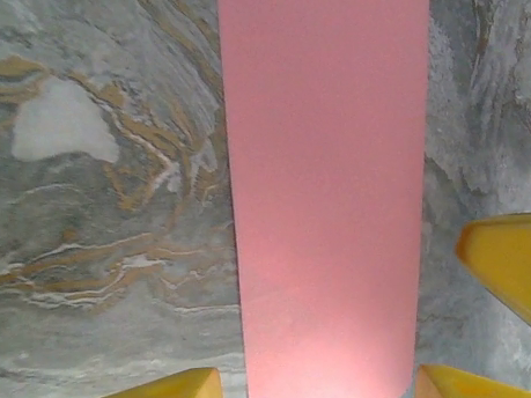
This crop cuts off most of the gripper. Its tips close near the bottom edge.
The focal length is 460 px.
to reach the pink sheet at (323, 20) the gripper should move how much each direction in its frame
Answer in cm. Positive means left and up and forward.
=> -0.2, +6.7, +9.0
